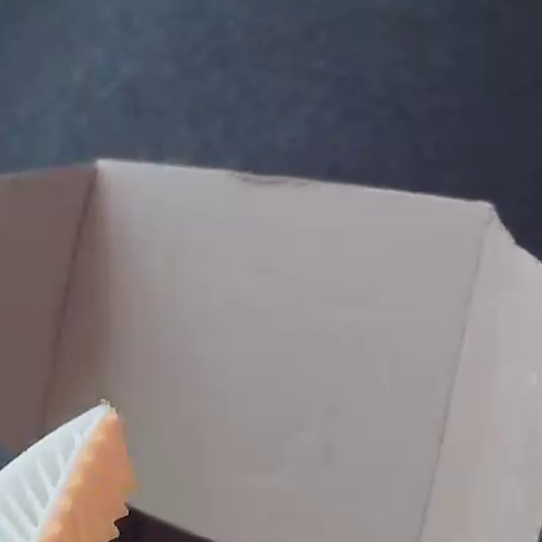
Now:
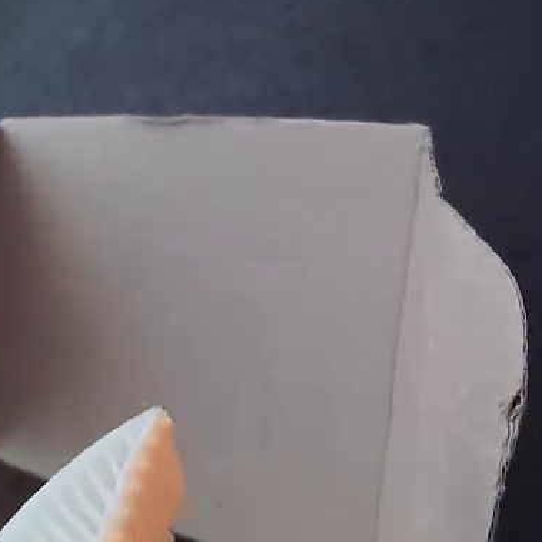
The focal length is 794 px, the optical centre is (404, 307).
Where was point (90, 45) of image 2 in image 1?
[142, 92]
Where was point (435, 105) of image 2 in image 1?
[469, 180]
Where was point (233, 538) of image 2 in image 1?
out of view
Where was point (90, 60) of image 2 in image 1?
[142, 108]
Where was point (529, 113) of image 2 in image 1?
out of view
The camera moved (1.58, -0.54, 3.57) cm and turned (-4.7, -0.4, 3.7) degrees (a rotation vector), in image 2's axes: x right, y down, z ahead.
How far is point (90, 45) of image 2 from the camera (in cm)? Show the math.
Match in image 1: (142, 92)
Lens distortion: too large to triangulate
Depth by eye ≈ 43.1 cm
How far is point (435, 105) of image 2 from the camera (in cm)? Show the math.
Match in image 1: (469, 180)
Lens distortion: too large to triangulate
Depth by eye ≈ 34.8 cm
